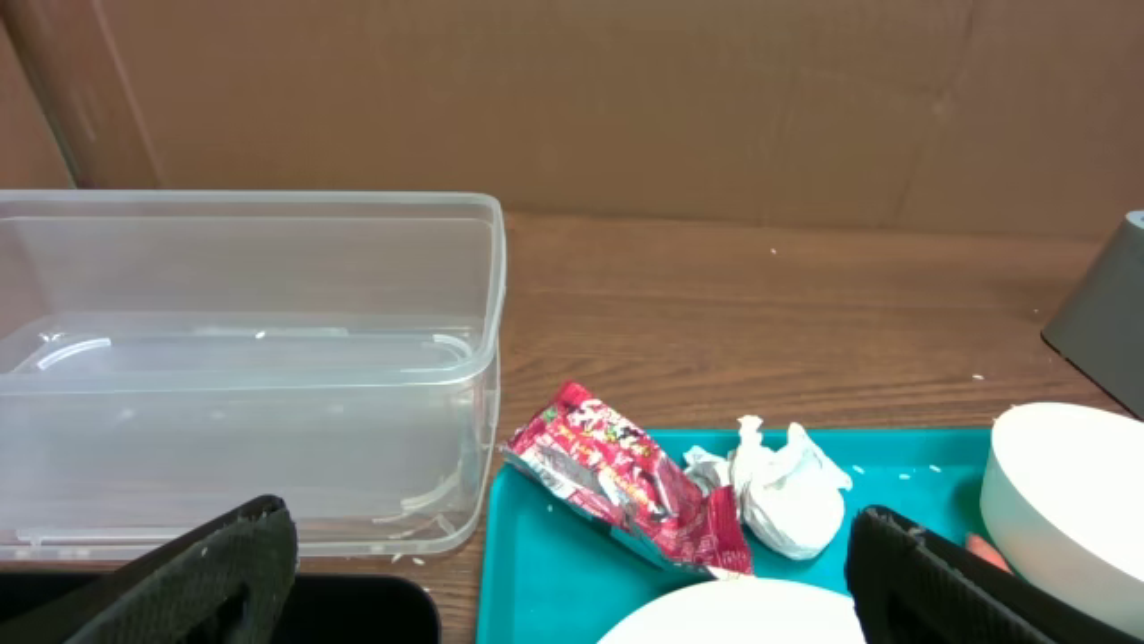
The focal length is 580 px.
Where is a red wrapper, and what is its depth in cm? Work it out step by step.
Pixel: (581, 448)
Edges: (534, 417), (751, 565)
Size in pixels = sqrt((751 - 534)^2 + (565 - 417)^2) = 263 px
Real size ≈ 12.6 cm
Depth = focal length * real size / size in pixels = 580 * 12.6 / 263 = 27.8 cm
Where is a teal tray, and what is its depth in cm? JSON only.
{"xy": [565, 582], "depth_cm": 26.2}
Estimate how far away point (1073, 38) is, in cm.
50.8
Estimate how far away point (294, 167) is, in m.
0.609
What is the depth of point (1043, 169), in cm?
57.5
